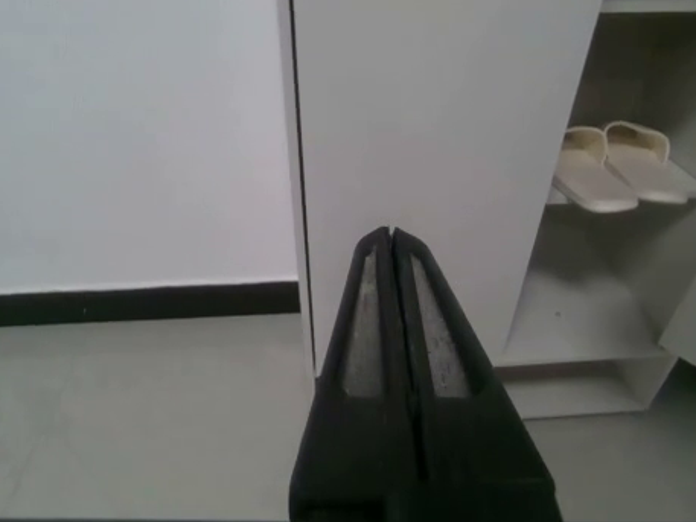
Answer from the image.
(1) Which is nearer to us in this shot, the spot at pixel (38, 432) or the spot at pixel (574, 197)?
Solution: Looks like the spot at pixel (574, 197).
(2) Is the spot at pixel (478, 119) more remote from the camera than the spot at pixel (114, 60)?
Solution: No
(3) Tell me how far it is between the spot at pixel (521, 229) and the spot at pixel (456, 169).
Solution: About 4.1 in apart.
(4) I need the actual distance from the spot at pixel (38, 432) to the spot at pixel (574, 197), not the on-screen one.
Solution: Around 30.7 in.
